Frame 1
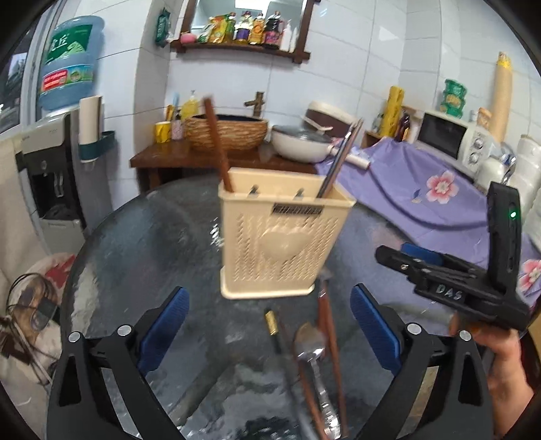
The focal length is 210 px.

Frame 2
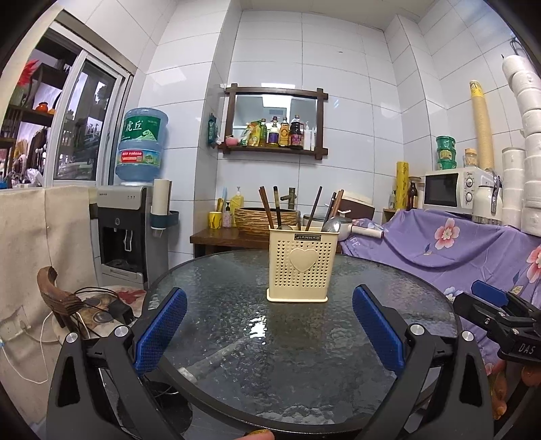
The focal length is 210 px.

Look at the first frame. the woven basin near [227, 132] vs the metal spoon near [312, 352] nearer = the metal spoon
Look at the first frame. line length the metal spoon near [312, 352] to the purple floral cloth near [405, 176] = 94.2 cm
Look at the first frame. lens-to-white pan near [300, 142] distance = 77.8 cm
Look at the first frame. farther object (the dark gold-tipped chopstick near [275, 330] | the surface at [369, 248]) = the surface at [369, 248]
